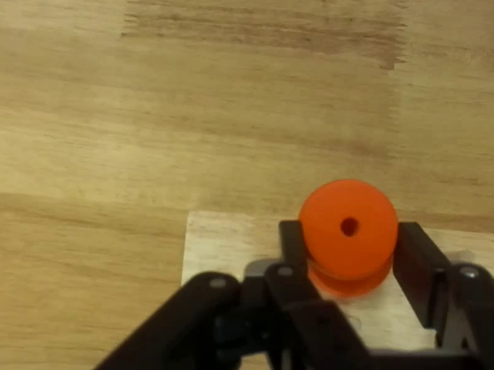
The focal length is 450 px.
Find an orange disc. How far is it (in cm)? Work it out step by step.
Location: (348, 220)
Edges: (341, 179), (361, 293)
Size in pixels = √((361 − 341)² + (293 − 179)²) = 116 px
Actual size ≈ 4.4 cm
Distance from the camera = focal length × actual size / size in pixels = 450 × 4.4 / 116 = 17.1 cm
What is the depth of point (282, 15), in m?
0.219
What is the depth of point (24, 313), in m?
0.189
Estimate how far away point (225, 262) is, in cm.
19.8
